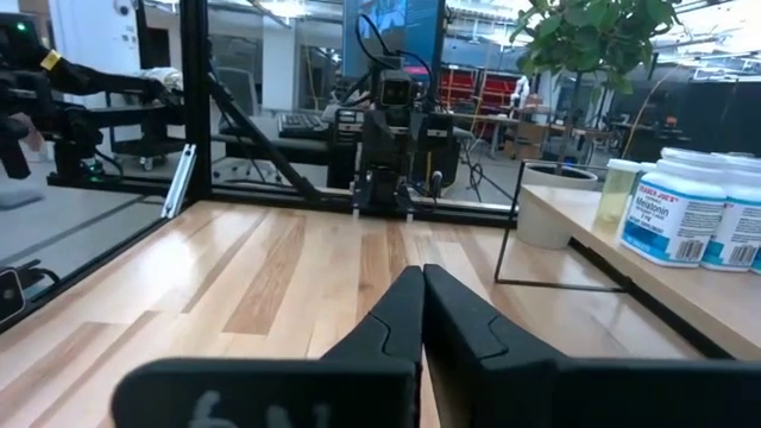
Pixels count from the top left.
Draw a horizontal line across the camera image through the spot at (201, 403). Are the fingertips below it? No.
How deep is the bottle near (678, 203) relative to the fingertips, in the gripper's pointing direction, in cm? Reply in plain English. The forward distance from the fingertips along the approach axis to the bottle near (678, 203) is 17.6cm.
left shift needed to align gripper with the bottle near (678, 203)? no
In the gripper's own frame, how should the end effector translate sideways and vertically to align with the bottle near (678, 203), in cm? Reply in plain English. The alignment correction needed for the bottle near (678, 203) in the tool frame is 20.7cm right and 3.6cm down.
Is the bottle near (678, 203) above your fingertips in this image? Yes.
